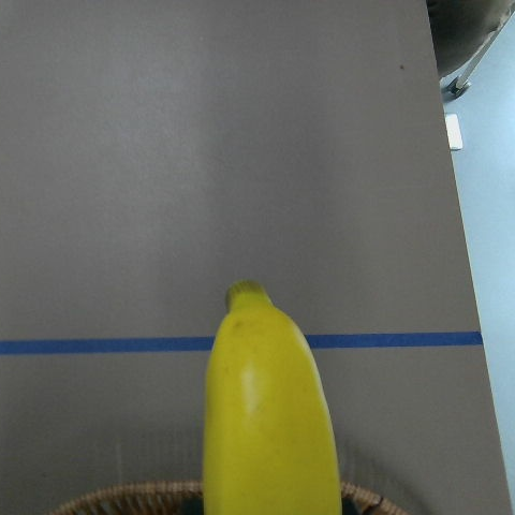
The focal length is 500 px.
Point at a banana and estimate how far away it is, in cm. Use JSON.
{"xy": [270, 464], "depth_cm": 10.8}
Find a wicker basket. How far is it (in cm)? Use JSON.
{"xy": [161, 498], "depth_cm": 30.0}
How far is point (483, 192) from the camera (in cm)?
125.7
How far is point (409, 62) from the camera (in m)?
0.447
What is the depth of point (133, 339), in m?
0.367
